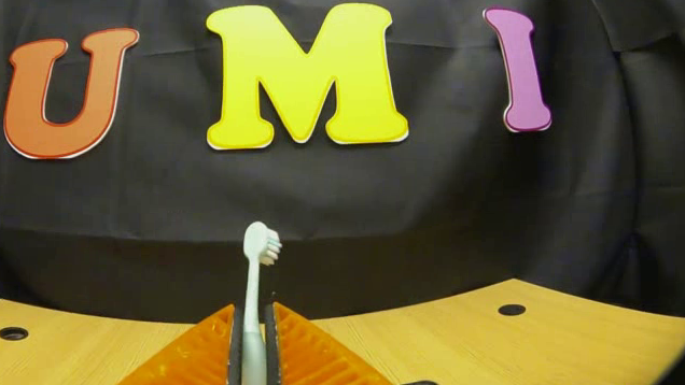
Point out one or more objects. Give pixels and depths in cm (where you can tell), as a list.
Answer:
- table [434, 346]: 43.5 cm
- toothbrush [254, 270]

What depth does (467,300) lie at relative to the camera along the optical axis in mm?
593

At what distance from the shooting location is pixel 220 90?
1.648 ft

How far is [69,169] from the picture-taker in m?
0.426

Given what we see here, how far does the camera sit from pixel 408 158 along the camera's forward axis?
22.61 inches

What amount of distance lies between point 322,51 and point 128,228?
18.26 inches

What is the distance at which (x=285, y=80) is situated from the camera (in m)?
0.526

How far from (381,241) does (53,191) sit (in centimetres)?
55.2

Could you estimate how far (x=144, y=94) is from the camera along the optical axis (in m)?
0.472

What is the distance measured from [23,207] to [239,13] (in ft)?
1.817

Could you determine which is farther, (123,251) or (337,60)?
(337,60)

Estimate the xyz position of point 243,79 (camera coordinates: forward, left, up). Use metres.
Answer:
(0.507, 0.153, 0.208)

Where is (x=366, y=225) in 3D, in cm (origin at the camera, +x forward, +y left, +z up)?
(54.4, -4.0, -5.9)

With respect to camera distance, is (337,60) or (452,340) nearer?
(452,340)

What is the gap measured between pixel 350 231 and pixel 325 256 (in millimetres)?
58

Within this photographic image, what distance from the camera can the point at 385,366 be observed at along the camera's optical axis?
392mm

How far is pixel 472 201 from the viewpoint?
0.610m
